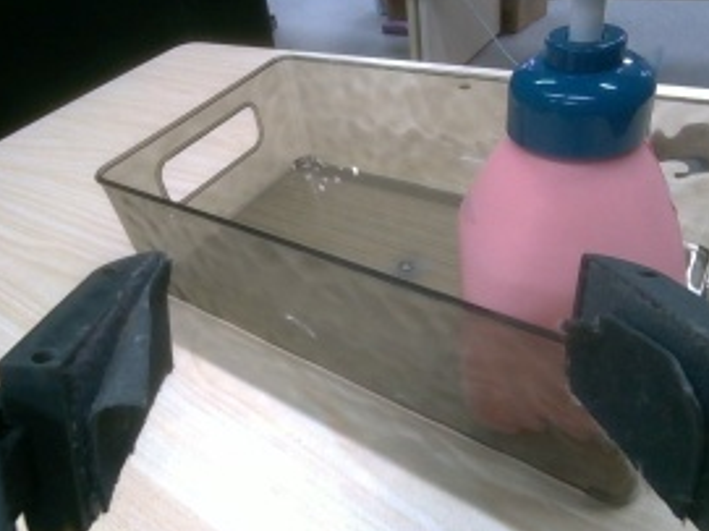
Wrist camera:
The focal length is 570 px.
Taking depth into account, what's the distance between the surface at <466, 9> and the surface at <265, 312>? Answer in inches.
68.8
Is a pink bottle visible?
Yes
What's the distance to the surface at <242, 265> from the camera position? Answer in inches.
9.4
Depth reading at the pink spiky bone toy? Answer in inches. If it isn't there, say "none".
none
